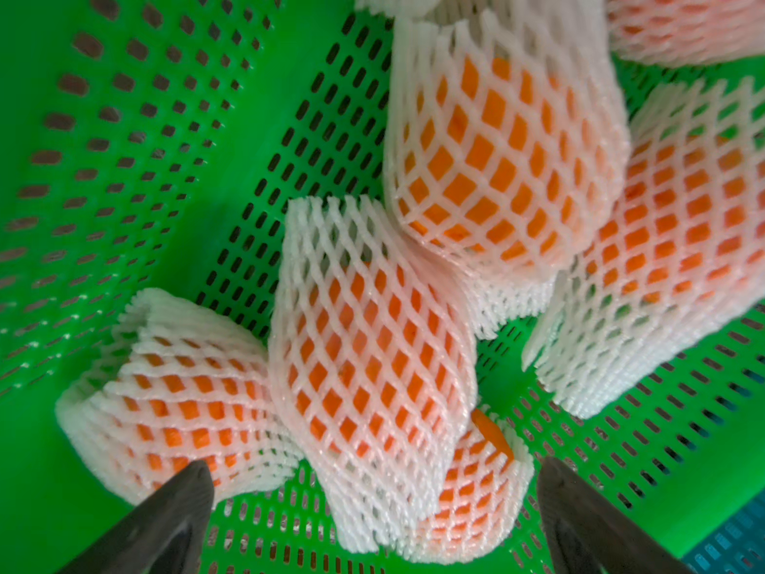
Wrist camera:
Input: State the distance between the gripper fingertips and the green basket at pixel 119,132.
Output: About 106 millimetres
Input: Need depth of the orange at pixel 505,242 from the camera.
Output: About 100 millimetres
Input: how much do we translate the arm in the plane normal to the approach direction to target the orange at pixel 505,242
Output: Right 41 millimetres, up 55 millimetres
